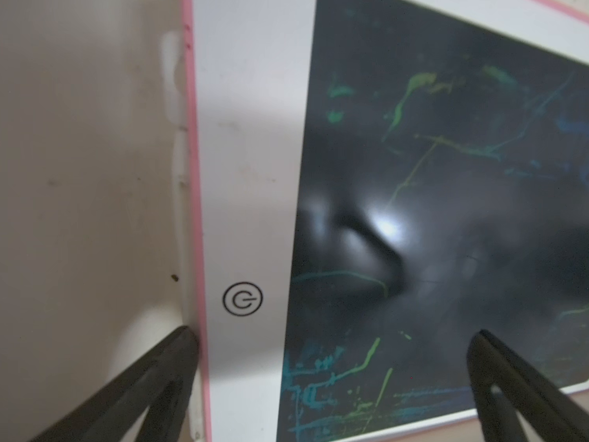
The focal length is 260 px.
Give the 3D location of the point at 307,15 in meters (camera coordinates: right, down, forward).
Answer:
(0.004, -0.049, 0.067)

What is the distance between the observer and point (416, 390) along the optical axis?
0.148 meters

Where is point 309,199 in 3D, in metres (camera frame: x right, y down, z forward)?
(0.005, -0.007, 0.089)

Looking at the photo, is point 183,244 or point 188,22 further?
point 183,244

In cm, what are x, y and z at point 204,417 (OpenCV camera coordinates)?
(-4.0, 8.2, 11.9)

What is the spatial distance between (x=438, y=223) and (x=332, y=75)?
0.215 feet

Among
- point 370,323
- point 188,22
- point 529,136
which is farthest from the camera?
point 370,323

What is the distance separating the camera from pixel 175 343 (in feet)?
0.282

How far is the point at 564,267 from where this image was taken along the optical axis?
0.125 meters

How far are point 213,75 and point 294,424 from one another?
0.491ft

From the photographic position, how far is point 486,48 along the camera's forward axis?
0.256ft

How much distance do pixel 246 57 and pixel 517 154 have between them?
99 millimetres

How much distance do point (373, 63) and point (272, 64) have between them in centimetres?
2.8

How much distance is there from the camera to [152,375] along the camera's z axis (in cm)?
7.4

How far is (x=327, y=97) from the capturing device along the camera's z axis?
0.075 m

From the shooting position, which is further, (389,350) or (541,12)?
(389,350)

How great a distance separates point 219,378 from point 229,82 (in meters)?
0.107

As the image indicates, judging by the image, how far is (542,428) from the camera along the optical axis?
0.192 feet

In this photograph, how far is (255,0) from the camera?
0.065 metres

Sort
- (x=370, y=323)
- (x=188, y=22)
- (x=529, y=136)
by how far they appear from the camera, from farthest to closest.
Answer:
(x=370, y=323) > (x=529, y=136) > (x=188, y=22)

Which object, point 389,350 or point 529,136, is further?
point 389,350

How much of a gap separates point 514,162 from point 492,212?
0.75 inches

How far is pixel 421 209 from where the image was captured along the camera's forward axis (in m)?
0.096
